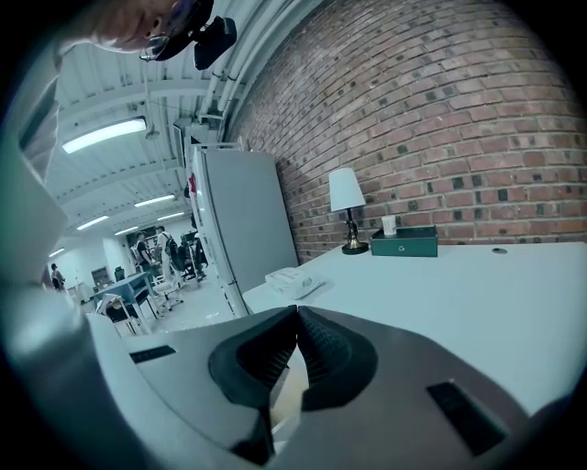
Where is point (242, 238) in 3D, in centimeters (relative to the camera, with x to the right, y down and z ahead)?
(-33.3, 2.3, 85.1)

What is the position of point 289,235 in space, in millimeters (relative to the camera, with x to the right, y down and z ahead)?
(-44, 7, 1086)

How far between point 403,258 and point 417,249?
2.45 inches

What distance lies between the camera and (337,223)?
2.685 ft

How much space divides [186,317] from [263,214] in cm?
221.9

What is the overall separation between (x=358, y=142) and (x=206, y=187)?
0.86 meters

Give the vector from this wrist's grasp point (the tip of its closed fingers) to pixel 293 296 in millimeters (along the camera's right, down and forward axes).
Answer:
(4, 117, 259)

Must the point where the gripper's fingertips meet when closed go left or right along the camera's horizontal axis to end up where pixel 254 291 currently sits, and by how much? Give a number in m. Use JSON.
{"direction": "left", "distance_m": 0.144}

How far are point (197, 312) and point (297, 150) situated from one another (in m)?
2.60

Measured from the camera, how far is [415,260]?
38.8cm

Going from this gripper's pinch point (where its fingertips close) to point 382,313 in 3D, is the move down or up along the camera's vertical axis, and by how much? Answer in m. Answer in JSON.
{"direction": "down", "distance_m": 0.114}

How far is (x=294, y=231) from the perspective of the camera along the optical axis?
116.4cm

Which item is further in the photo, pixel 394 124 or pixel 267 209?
pixel 267 209

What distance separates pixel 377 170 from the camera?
56.2 centimetres

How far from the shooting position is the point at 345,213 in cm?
76.2

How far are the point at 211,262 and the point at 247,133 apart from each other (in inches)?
58.82

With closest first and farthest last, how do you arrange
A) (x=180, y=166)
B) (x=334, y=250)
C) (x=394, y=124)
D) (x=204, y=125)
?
(x=394, y=124) < (x=334, y=250) < (x=204, y=125) < (x=180, y=166)

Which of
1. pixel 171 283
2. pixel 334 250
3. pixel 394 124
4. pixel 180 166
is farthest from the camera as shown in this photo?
pixel 171 283

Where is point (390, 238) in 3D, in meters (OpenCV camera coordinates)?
(0.372, 0.014, 0.481)

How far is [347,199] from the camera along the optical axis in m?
0.58

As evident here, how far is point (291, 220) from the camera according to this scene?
116.3 cm

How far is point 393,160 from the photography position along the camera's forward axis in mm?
494

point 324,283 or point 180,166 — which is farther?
point 180,166

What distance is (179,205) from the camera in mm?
3663

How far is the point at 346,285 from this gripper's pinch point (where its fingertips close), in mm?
337

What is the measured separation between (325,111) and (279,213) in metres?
0.75
